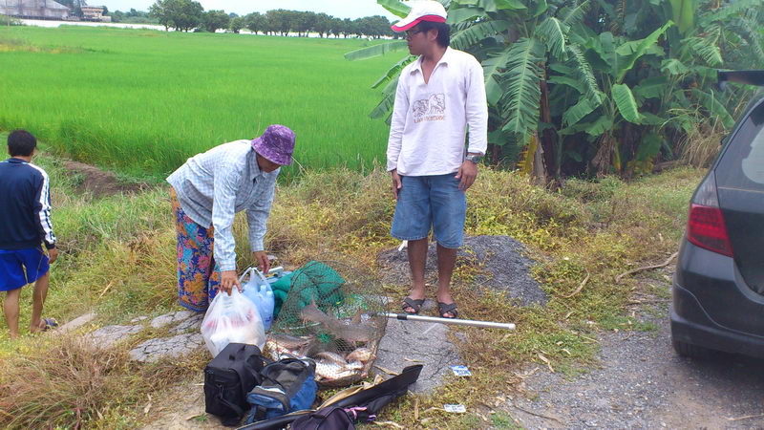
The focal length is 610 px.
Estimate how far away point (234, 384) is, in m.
2.77
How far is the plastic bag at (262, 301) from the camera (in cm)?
356.2
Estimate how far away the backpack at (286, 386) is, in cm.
277.3
